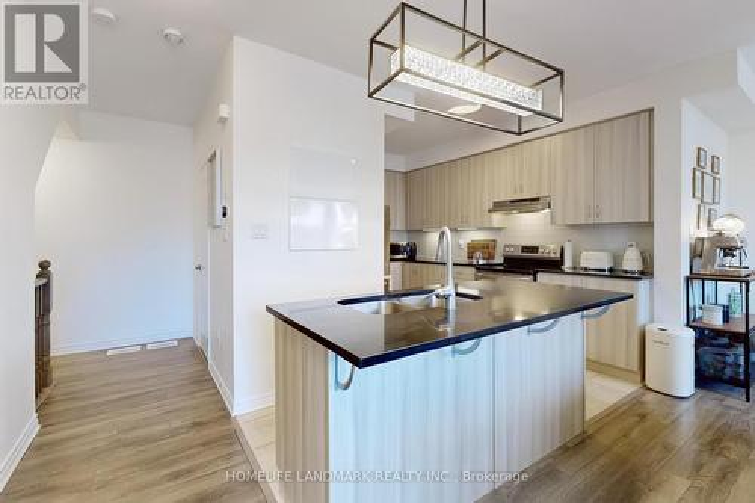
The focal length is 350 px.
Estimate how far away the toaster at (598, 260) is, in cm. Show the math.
Endpoints: (579, 260), (613, 262)
Actual size ≈ 34.2 cm
Size in the image = sqrt((613 - 579)^2 + (262 - 260)^2) = 34 px
Depth = focal length * actual size / size in the image = 350 * 34.2 / 34 = 352.1 cm
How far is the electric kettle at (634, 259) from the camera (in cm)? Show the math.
Endpoints: (632, 241), (632, 273)
Actual size ≈ 30.0 cm
Size in the image = 273 - 241 = 32 px
Depth = focal length * actual size / size in the image = 350 * 30.0 / 32 = 328.1 cm
